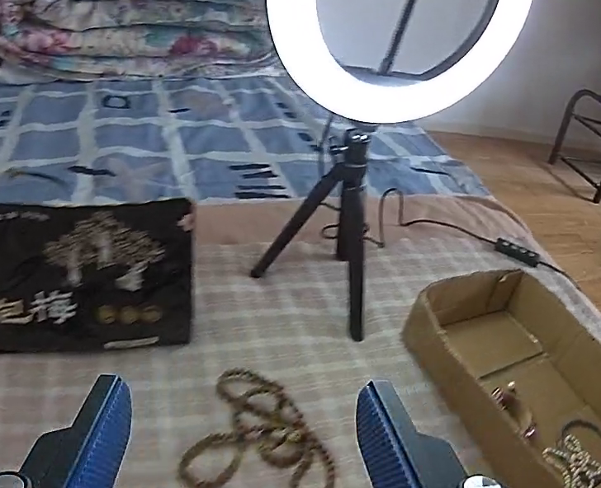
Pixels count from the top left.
camera depth of the surface at (x=110, y=347):
0.436 m.
depth at the surface at (x=280, y=18):
0.325 m.
the surface at (x=578, y=385) or the surface at (x=591, y=258) in front:
The surface at (x=578, y=385).
the surface at (x=405, y=21) depth:
0.382 m.
the surface at (x=454, y=58) camera depth:
0.435 m.
the surface at (x=261, y=427) depth estimate:
0.392 m.
